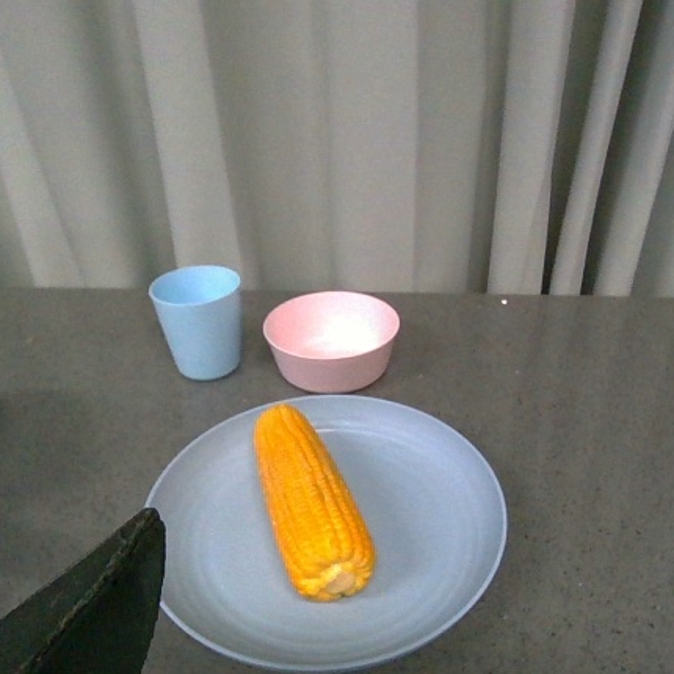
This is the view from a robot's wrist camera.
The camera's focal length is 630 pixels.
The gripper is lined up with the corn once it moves 3.5 cm left and 17.6 cm down.
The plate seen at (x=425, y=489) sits 33.8 cm from the gripper's fingertips.
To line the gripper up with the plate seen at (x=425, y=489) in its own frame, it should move 3.0 cm right and 21.1 cm down.
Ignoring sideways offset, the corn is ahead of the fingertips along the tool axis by 18.3 cm.
